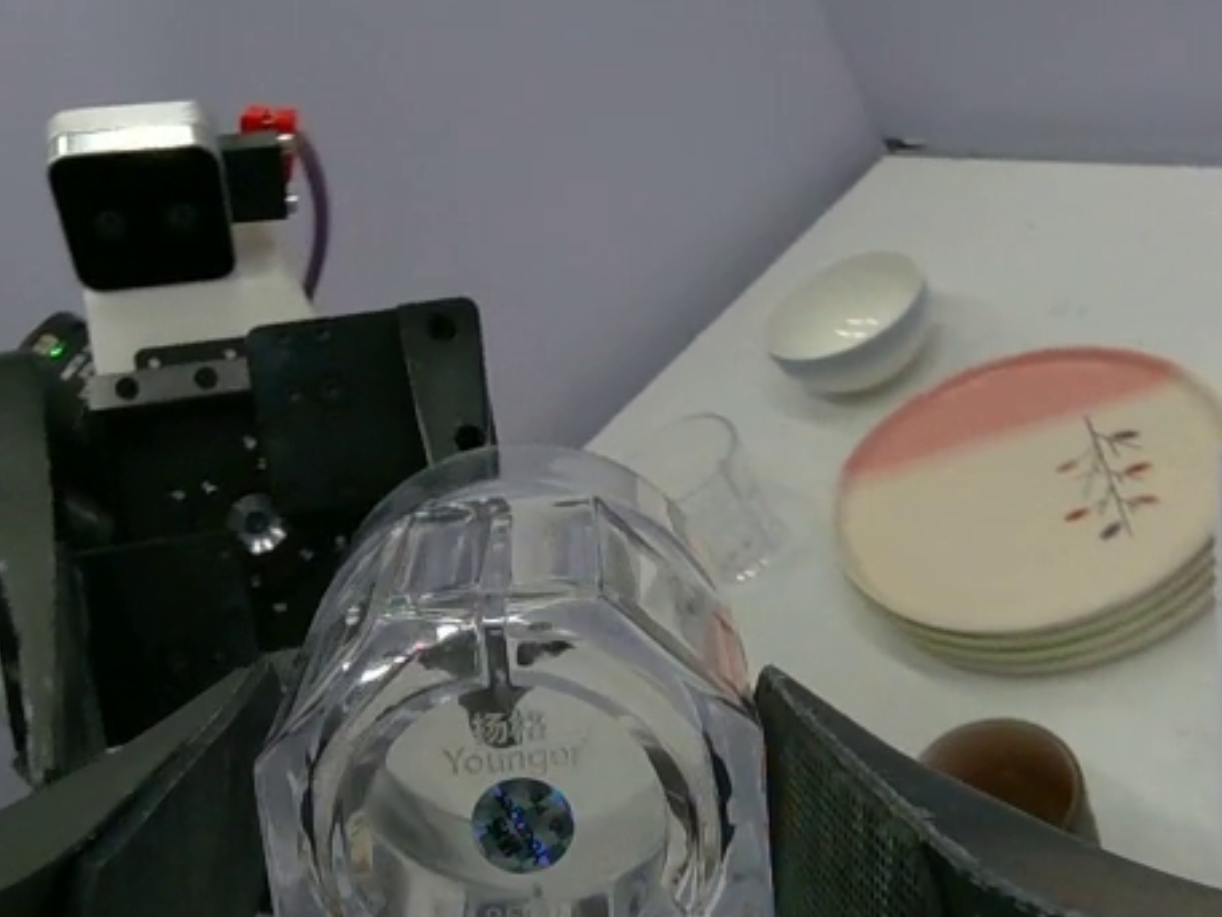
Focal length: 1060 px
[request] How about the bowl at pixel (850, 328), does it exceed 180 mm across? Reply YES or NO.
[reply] NO
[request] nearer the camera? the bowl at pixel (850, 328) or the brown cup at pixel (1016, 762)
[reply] The brown cup
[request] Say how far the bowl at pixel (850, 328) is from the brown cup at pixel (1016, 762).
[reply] Roughly 365 mm
